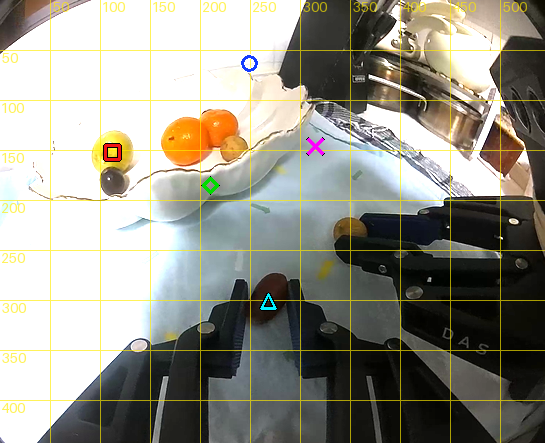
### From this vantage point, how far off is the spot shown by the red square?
16.7 cm

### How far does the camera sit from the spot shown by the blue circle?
35.3 cm

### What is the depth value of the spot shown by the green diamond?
11.9 cm

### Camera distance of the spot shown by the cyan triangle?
11.2 cm

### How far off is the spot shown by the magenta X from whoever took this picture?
23.8 cm

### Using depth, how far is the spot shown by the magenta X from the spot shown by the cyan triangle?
18.5 cm

